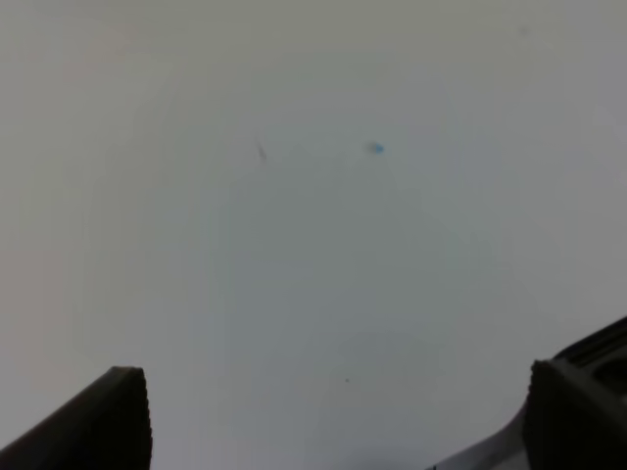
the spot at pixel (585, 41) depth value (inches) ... 15.0
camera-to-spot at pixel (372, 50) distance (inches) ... 15.3
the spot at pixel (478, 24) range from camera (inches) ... 15.2
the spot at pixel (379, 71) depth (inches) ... 15.2
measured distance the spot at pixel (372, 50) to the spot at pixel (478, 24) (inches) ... 2.7
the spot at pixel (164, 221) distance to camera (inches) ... 15.1
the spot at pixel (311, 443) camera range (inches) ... 14.3
